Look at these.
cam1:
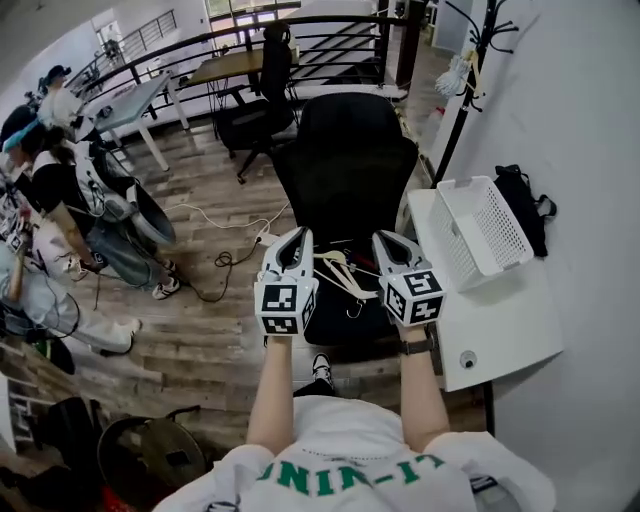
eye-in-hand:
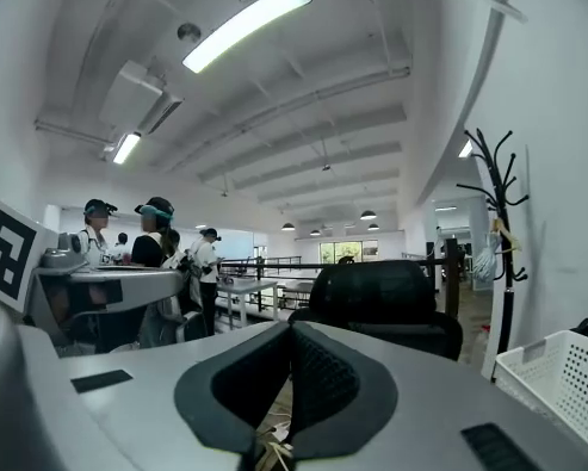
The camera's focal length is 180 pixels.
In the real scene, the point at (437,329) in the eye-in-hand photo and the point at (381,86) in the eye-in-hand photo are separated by 3.13 meters, point to point.
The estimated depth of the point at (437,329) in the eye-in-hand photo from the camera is 0.41 meters.
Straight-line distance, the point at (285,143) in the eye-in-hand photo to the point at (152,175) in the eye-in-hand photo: 3.55 meters.
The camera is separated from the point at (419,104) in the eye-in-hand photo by 1.78 meters.
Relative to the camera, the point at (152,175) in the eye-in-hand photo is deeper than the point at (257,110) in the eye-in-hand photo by 1.47 meters.
